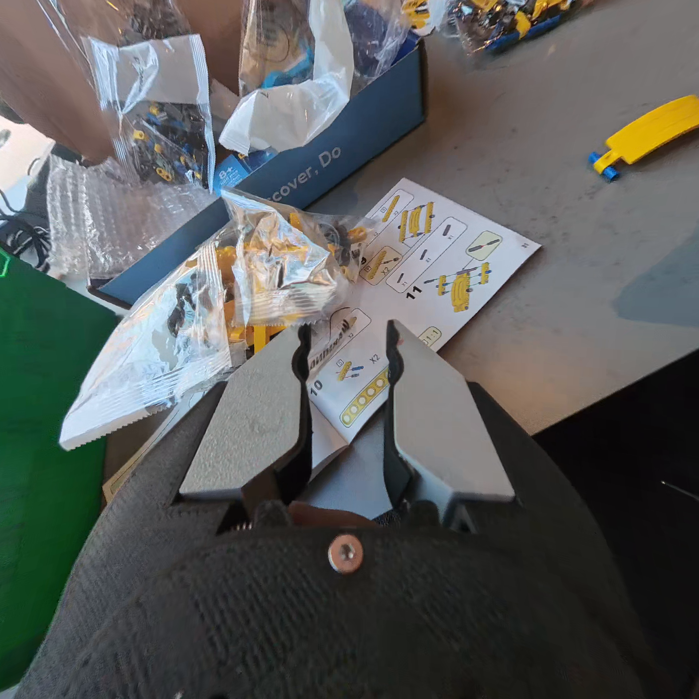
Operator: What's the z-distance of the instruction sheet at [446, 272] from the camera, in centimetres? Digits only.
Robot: 20.9
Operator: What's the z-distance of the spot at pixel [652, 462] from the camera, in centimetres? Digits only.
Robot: 23.8
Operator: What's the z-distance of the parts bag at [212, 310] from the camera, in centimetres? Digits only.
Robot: 16.3
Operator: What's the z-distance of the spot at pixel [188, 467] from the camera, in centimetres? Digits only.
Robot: 6.8
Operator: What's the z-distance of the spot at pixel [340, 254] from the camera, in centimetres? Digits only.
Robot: 19.8
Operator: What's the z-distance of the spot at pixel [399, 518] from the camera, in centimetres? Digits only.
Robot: 17.0
